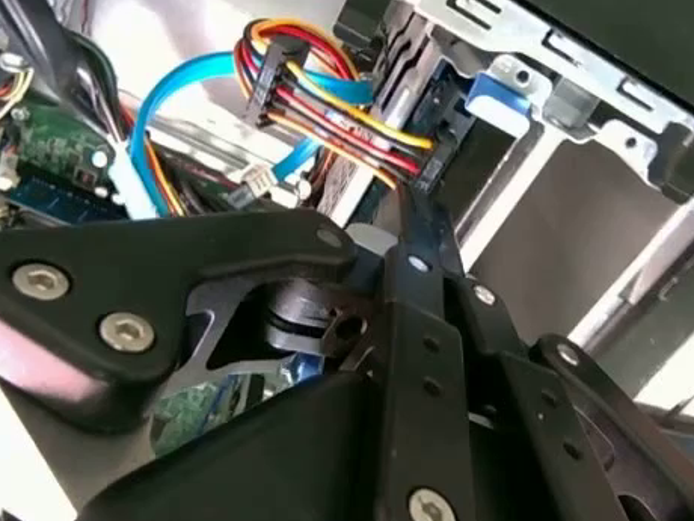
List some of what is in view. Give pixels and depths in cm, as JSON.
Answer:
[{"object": "blue carrier", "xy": [494, 91], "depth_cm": 15.2}]

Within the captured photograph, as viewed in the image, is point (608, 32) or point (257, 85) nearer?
point (608, 32)

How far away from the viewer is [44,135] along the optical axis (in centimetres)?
31.0

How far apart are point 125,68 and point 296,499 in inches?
11.49

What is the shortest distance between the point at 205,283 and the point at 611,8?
10.4 cm

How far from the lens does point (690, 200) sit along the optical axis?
0.152 meters

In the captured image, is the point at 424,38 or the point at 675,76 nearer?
the point at 675,76

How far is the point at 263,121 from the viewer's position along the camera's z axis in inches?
6.50

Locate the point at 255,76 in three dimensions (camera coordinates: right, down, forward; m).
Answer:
(-0.025, -0.050, 0.163)

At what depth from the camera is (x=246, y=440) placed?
7.1 cm

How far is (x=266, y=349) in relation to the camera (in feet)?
0.365

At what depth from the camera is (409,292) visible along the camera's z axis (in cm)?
11.2

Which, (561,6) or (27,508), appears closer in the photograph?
(27,508)

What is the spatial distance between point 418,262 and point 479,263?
20.8cm

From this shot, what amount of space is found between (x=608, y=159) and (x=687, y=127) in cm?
9.1

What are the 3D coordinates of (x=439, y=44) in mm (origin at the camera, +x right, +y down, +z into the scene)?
(26, -61, 169)

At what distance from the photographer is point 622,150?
15.8 cm

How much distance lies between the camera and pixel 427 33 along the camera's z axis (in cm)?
18.6
